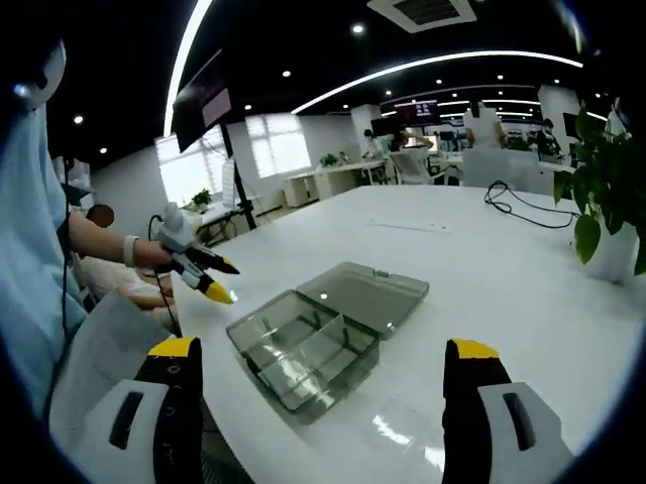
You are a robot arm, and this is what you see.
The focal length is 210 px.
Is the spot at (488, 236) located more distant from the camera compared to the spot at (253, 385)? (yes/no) yes
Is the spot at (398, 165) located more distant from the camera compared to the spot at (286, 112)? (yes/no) no
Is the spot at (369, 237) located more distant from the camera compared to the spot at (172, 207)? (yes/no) yes
